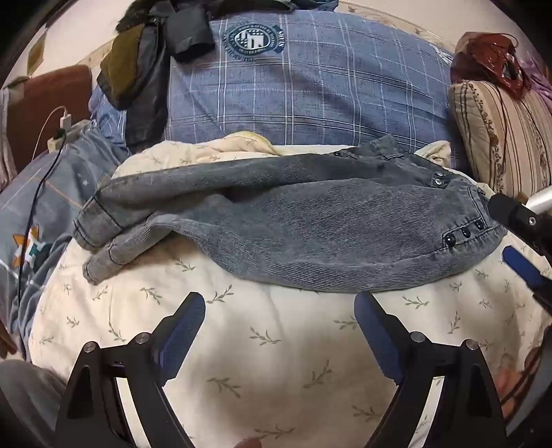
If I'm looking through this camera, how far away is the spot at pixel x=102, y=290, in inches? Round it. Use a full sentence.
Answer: The spot at pixel x=102, y=290 appears at a camera distance of 6 in.
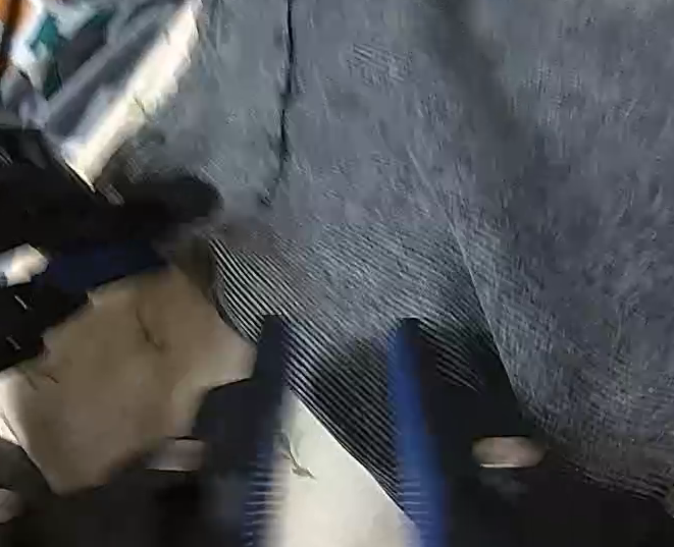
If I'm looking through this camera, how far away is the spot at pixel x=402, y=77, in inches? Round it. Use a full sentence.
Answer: The spot at pixel x=402, y=77 appears at a camera distance of 6 in.
